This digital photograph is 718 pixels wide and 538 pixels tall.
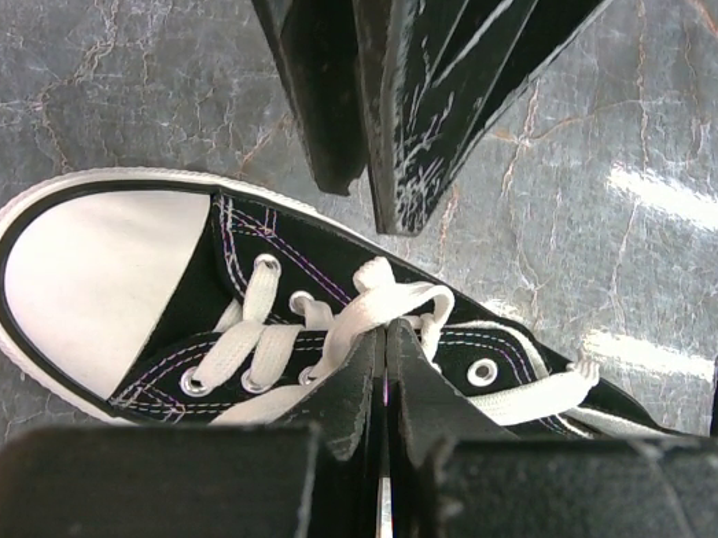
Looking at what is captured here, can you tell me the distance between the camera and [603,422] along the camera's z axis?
18.0 cm

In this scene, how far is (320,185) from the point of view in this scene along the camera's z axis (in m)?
0.141

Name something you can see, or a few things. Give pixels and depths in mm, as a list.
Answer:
- grey marbled tabletop (84,72): 203 mm
- shoe (276,243): 180 mm

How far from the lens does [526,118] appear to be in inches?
9.97

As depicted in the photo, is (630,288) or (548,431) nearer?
(548,431)

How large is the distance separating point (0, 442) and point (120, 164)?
10.1 centimetres

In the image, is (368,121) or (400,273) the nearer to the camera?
(368,121)

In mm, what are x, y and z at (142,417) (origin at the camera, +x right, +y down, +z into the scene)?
(-64, 44, 163)

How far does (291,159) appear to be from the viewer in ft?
0.720

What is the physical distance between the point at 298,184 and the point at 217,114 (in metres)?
0.041

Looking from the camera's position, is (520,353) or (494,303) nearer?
(520,353)

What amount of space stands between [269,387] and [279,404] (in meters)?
0.022

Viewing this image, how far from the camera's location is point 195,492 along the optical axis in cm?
3.2

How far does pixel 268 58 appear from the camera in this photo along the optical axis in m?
0.222

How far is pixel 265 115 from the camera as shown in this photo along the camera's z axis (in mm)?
219

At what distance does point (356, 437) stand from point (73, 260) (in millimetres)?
118

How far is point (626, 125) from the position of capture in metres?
0.270

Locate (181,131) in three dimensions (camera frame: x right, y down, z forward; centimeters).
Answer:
(-6.7, -5.3, 20.9)
